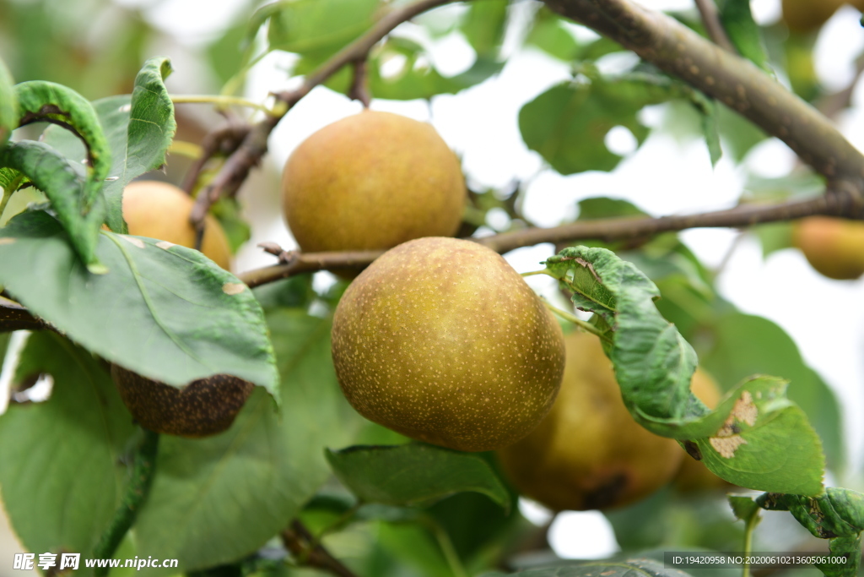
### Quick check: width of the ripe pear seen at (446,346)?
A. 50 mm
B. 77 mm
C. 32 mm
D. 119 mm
B. 77 mm

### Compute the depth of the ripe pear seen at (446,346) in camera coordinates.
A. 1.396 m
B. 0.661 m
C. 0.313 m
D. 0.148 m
C. 0.313 m

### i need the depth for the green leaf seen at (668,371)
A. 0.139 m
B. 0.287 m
B. 0.287 m

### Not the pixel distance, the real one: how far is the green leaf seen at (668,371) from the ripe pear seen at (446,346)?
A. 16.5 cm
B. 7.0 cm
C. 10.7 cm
B. 7.0 cm

